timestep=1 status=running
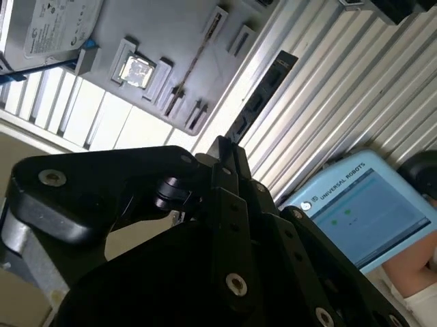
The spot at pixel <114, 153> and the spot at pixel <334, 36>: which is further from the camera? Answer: the spot at pixel <334, 36>
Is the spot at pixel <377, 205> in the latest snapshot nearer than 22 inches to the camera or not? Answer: yes
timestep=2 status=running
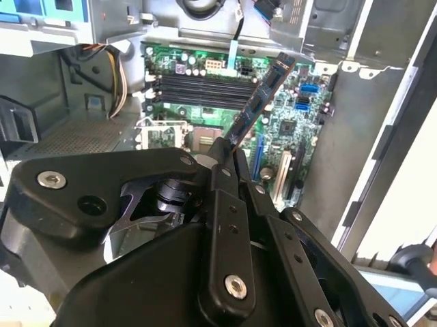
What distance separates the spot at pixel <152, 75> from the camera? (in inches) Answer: 12.8 inches
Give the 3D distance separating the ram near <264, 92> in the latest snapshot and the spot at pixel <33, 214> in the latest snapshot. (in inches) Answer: 4.6 inches
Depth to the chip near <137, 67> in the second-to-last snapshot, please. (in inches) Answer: 13.0 inches
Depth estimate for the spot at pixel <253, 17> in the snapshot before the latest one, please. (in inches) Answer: 12.3 inches
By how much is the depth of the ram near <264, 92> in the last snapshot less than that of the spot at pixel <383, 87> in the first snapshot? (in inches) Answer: 8.5 inches
